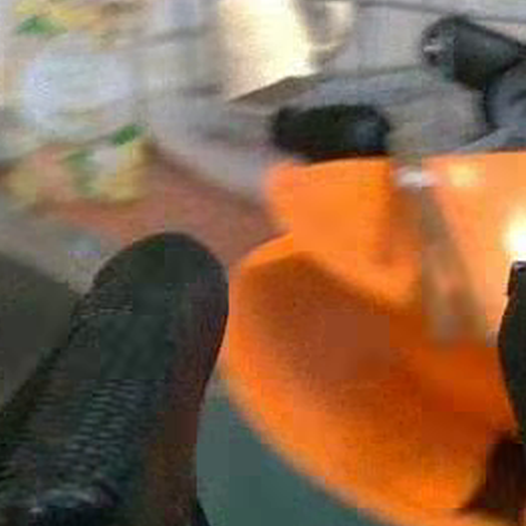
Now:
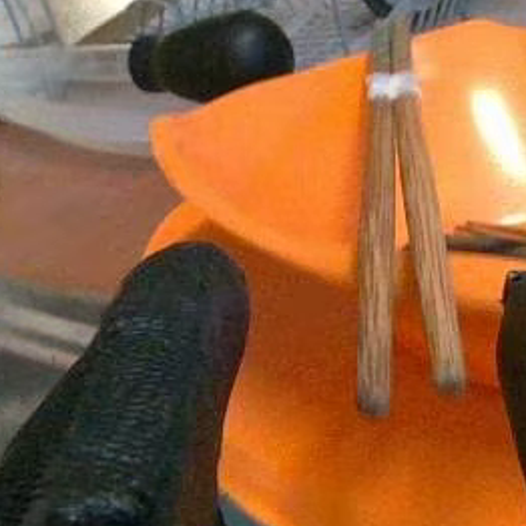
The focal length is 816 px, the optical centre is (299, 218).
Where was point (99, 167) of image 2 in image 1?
[224, 202]
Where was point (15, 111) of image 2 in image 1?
[172, 141]
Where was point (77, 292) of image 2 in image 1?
hidden
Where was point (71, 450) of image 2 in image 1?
on the gripper
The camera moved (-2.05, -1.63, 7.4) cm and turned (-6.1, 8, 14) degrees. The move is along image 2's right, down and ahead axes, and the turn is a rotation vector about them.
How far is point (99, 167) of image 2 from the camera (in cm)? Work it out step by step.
In image 1: (224, 202)
Lens distortion: small
Corrected for the turn = (224, 202) rotated by (6.1, -8, -14) degrees = (94, 147)
Disparity in y = 147 − 167 = -20 px
Pixels from centre = 147 − 218 = -71 px
Depth = (focal length × move down − pixels from centre × move ahead) ÷ disparity = (816 × (-1.63) − (-71) × 7.4) ÷ (-20) = (-1330.08 − (-525.4)) ÷ (-20) = -804.68 ÷ (-20) = 40.2 cm
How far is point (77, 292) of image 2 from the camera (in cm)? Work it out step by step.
In image 1: hidden, so can't triangulate
Estimated depth ≈ 29.0 cm
